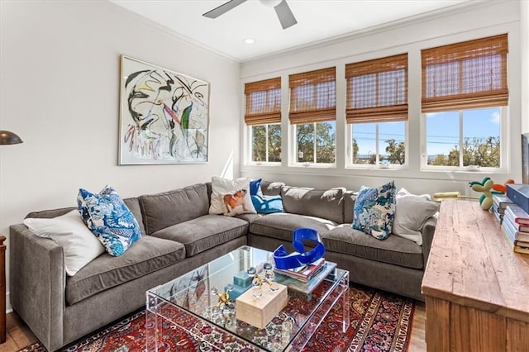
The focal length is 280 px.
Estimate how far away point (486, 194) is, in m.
1.92
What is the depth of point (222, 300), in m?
1.64
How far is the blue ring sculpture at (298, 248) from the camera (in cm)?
184.5
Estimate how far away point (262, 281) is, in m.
1.62
